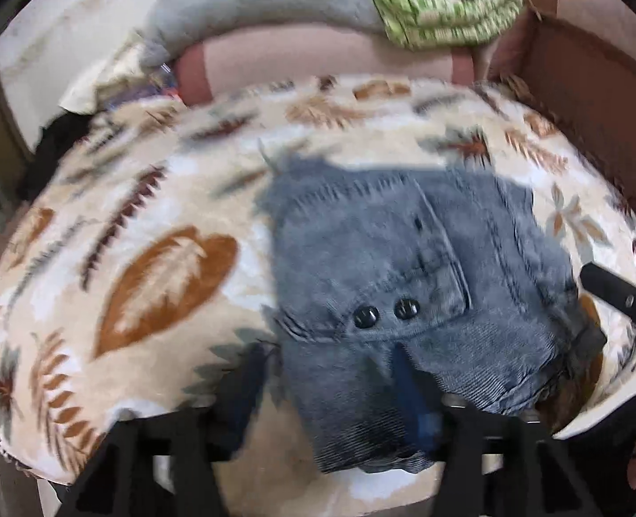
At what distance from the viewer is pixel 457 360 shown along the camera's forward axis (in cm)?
12.2

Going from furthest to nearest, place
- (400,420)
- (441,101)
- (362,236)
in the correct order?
(441,101) > (362,236) > (400,420)

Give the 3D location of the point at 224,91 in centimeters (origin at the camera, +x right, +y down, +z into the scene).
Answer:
(-22.8, -41.0, 54.8)

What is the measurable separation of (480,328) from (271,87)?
2.059ft

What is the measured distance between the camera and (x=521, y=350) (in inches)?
4.54

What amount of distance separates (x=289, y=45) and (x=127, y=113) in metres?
0.424

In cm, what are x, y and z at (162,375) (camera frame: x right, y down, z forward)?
(-11.1, 8.0, 15.7)

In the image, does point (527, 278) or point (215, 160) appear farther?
point (215, 160)

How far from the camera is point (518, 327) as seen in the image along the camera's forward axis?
0.124 meters

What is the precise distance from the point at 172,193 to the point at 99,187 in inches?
7.49

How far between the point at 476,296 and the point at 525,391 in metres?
0.068

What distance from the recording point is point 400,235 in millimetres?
166

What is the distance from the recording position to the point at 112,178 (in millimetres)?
343

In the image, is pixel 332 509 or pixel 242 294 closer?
pixel 332 509

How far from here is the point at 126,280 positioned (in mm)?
211

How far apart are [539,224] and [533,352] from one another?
0.197 m

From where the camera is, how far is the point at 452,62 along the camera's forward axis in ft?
1.729

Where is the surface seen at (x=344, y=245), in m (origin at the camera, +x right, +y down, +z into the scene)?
(0.016, -0.008, 0.172)

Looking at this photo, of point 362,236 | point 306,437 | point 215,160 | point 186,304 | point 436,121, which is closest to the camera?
point 306,437

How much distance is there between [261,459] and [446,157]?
374mm

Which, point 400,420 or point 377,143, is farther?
point 377,143

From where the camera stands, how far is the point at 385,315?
145mm

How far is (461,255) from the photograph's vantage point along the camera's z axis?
14.6 cm
